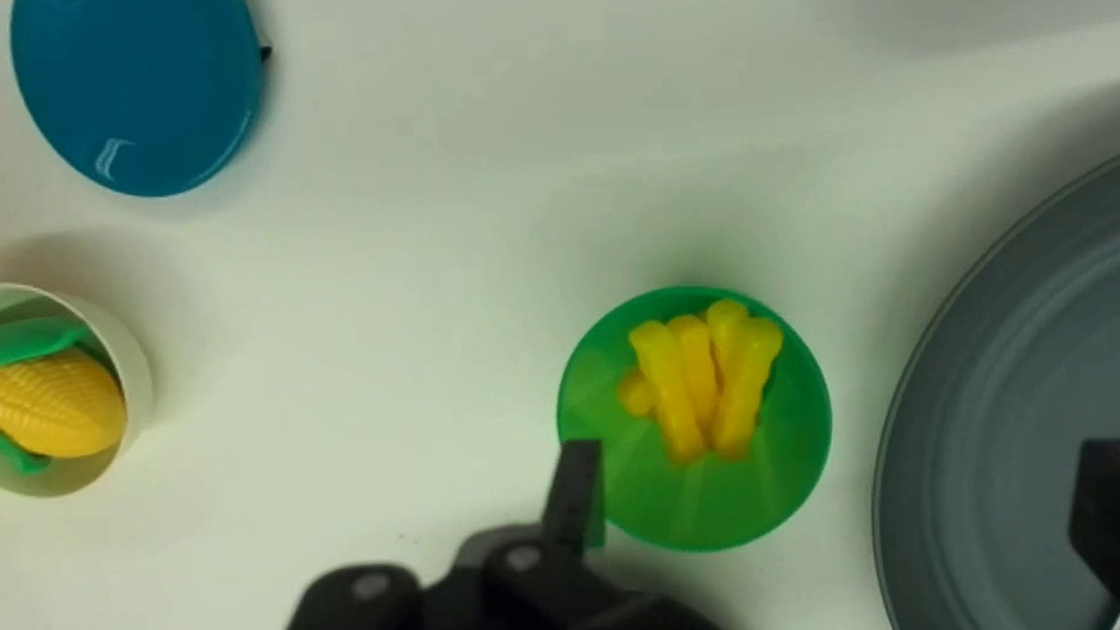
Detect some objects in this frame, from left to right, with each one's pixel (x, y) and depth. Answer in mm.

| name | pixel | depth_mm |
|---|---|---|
| yellow toy french fries | [704, 381] | 276 |
| green bowl | [714, 503] | 272 |

